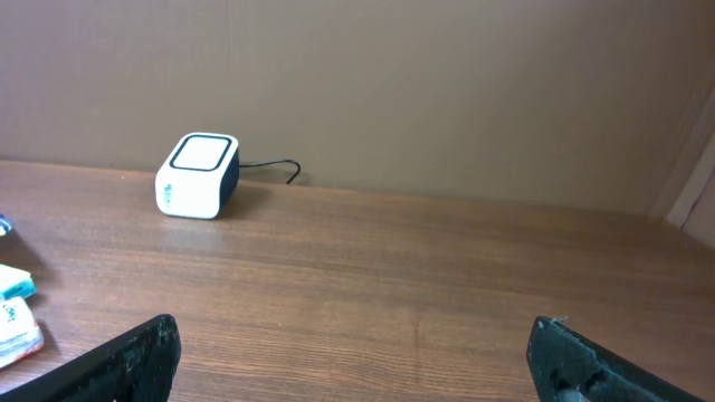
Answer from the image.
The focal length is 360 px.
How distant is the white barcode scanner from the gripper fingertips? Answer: 0.450 m
